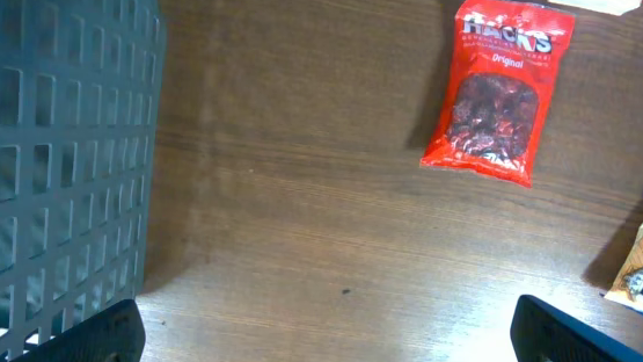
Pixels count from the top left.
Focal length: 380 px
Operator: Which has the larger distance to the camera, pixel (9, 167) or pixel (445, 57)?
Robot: Pixel (445, 57).
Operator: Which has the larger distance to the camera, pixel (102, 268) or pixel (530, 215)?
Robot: Pixel (530, 215).
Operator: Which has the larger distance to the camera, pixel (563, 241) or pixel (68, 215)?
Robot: Pixel (563, 241).
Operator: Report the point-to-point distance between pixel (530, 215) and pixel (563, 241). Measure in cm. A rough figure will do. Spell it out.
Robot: Five centimetres.
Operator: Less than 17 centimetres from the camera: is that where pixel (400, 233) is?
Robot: Nope.
